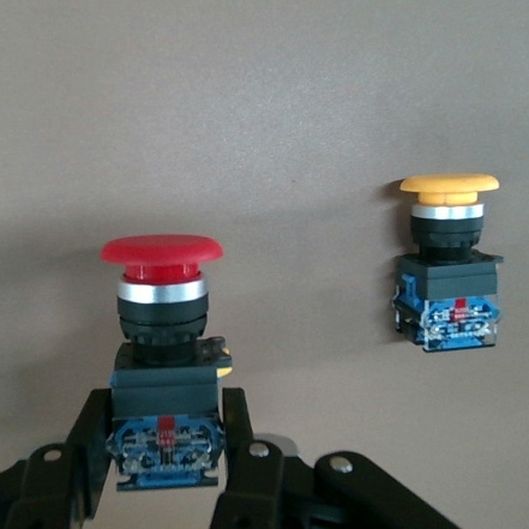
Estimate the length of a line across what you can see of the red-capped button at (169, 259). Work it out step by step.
Physical span ≈ 3.6 cm
Opposite edges: (102, 259), (214, 259)
Apparent span = 214 - 102 = 112 px
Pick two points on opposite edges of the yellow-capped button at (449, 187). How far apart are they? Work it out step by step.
Physical span ≈ 1.3 cm
Opposite edges: (449, 174), (449, 205)
Apparent span = 205 - 174 = 31 px
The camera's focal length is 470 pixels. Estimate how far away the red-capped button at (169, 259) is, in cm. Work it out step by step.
Distance from the camera = focal length * physical span / apparent span = 470 * 3.6 / 112 = 15.1 cm
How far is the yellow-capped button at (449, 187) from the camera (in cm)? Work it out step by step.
Distance from the camera = focal length * physical span / apparent span = 470 * 1.3 / 31 = 19.7 cm
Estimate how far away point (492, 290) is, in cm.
20.0
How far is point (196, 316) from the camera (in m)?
0.15
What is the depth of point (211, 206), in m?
0.22
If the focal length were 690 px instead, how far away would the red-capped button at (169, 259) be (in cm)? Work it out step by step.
Distance from the camera = focal length * physical span / apparent span = 690 * 3.6 / 112 = 22.2 cm
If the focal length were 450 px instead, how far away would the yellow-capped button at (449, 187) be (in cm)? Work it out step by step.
Distance from the camera = focal length * physical span / apparent span = 450 * 1.3 / 31 = 18.9 cm
